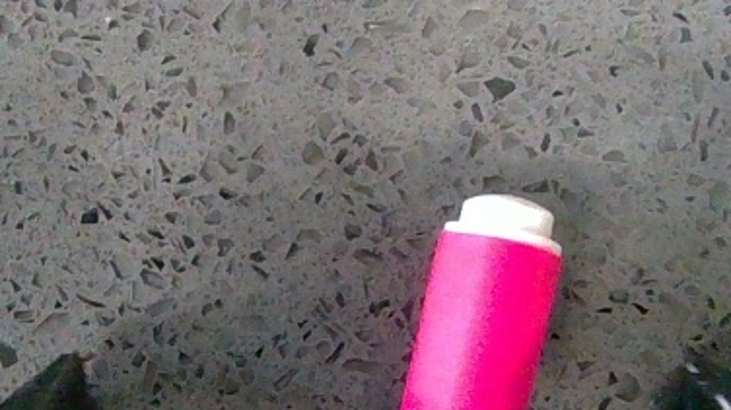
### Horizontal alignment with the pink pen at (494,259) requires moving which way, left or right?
right

